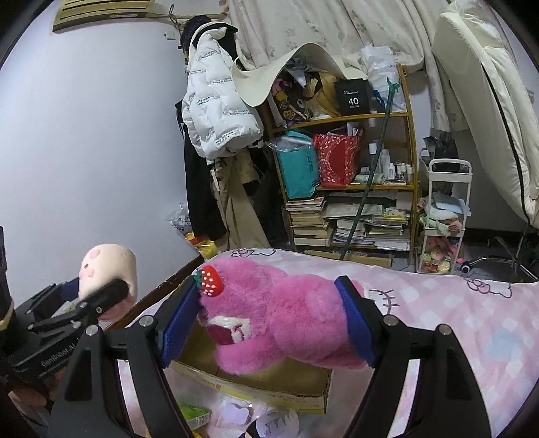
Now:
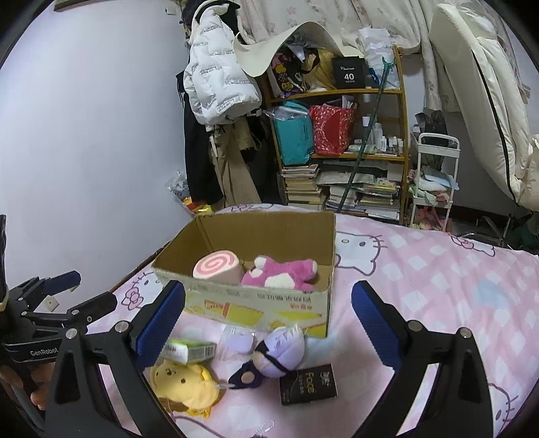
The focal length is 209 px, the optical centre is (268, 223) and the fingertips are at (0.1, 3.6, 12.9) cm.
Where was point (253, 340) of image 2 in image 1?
[248, 413]
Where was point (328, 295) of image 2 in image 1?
[324, 398]
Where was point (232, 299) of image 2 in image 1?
[223, 385]
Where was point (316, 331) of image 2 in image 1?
[314, 411]
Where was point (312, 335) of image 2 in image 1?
[309, 413]
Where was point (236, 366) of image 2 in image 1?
[231, 435]
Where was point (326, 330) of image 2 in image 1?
[324, 411]
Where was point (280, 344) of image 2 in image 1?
[270, 432]
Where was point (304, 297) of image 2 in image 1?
[298, 398]
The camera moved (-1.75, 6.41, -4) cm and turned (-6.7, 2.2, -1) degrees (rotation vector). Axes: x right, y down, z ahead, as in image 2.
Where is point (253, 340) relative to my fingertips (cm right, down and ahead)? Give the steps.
In image 1: (248, 413)
Lens distortion: too large to triangulate
Depth ≈ 24.8 cm
Right of the camera ≈ -2.0 cm
Down from the camera ≈ 15.7 cm
Offset = (right, down, depth) - fingertips = (-2.0, 15.7, 24.8) - (0.1, 3.6, 12.9) = (-2.1, 12.1, 11.9) cm
Between the fingers? no
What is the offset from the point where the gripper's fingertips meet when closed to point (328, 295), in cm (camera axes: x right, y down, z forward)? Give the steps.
In image 1: (324, 398)
Lens distortion: too large to triangulate
Depth ≈ 18.4 cm
Right of the camera ≈ 5.7 cm
Down from the camera ≈ 6.8 cm
Offset = (right, down, depth) - fingertips = (5.7, 6.8, 18.4) - (0.1, 3.6, 12.9) = (5.6, 3.2, 5.5) cm
Between the fingers? no
